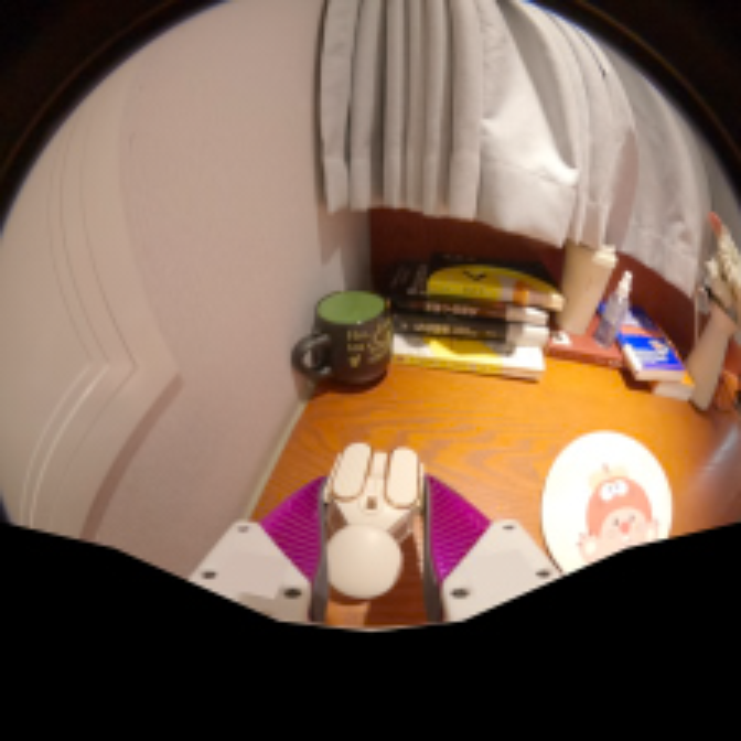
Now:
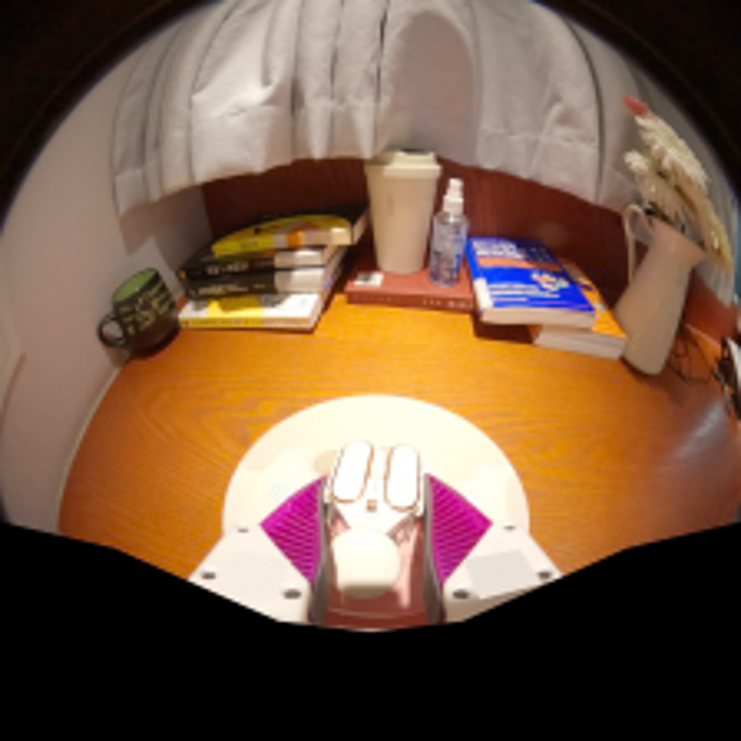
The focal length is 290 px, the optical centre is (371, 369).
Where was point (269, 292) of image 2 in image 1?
[497, 341]
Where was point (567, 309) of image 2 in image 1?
[672, 369]
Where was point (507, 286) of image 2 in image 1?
[643, 352]
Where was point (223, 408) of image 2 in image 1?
[502, 451]
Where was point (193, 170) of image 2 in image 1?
[497, 211]
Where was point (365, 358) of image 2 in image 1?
[582, 405]
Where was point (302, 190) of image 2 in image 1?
[485, 239]
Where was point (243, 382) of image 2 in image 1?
[506, 425]
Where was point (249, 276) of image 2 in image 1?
[478, 322]
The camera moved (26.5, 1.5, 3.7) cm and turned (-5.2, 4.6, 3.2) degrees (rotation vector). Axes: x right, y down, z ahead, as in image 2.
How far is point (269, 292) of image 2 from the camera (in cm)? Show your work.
Match in image 1: (497, 341)
Lens distortion: too large to triangulate
Depth by eye ≈ 33.7 cm
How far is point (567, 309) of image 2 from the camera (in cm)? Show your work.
Match in image 1: (672, 369)
Lens distortion: too large to triangulate
Depth by eye ≈ 26.2 cm
